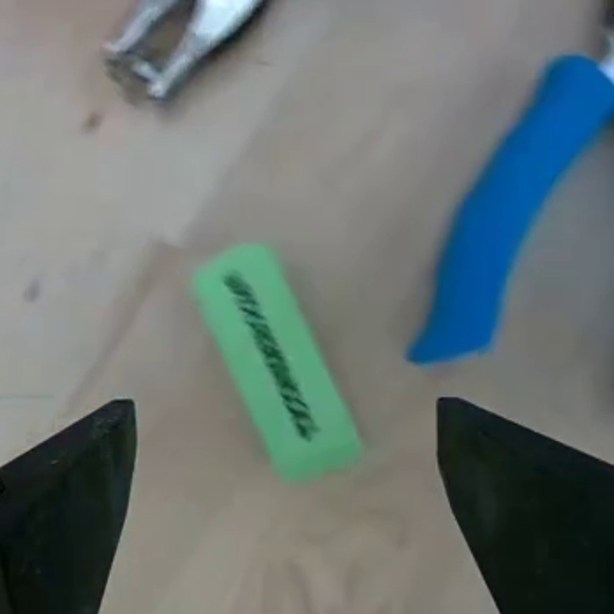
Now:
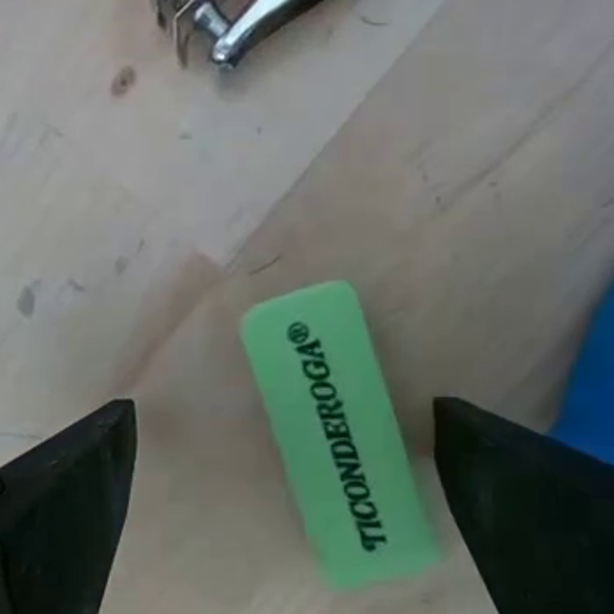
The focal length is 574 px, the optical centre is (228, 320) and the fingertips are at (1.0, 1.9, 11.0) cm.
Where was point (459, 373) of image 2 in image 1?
[358, 303]
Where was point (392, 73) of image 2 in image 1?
[281, 97]
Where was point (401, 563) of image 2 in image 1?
[330, 445]
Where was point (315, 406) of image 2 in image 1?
[250, 331]
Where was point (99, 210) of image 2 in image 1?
[80, 217]
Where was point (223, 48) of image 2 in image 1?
[157, 89]
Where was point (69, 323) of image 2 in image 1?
[65, 302]
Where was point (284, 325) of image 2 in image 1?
[221, 275]
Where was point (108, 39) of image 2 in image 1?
[79, 93]
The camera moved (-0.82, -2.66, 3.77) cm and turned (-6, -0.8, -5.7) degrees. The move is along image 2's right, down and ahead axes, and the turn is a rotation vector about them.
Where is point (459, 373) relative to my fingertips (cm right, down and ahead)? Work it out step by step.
In image 1: (358, 303)
Lens distortion: small
Corrected for the turn = (358, 303) rotated by (6, 0.8, 5.7) degrees = (372, 256)
Shift in y = 256 - 373 = -117 px
Pixels from centre = 256 - 320 = -64 px
Depth = (focal length × move down - pixels from centre × move ahead) / shift = (574 × (-2.66) - (-64) × 3.77) / (-117) = (-1526.84 - (-241.28)) / (-117) = -1285.56 / (-117) = 11.0 cm
Right of the camera = (x - centre x) × depth / focal length = (459 - 228) × 11.0 / 574 = 4.4 cm
Down from the camera = (y - centre y) × depth / focal length = (373 - 320) × 11.0 / 574 = 1.0 cm
Offset = (right, down, depth) - fingertips = (4.4, 1.0, 11.0) - (1.0, 1.9, 11.0) = (3.4, -0.9, 0.0) cm
Between the fingers? maybe
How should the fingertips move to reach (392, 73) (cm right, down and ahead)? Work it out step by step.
In image 1: (281, 97)
Lens distortion: small
Corrected for the turn = (281, 97) rotated by (6, 0.8, 5.7) degrees = (318, 32)
Shift in x = 318 - 392 = -74 px
Pixels from centre = 318 - 228 = 90 px
Depth = (focal length × move right - pixels from centre × move ahead) / shift = (574 × (-0.82) - 90 × 3.77) / (-74) = (-470.68 - 339.3) / (-74) = -809.98 / (-74) = 10.9 cm
Right of the camera = (x - centre x) × depth / focal length = (392 - 228) × 10.9 / 574 = 3.1 cm
Down from the camera = (y - centre y) × depth / focal length = (73 - 320) × 10.9 / 574 = -4.7 cm
Offset = (right, down, depth) - fingertips = (3.1, -4.7, 10.9) - (1.0, 1.9, 11.0) = (2.1, -6.6, -0.1) cm
Between the fingers? no
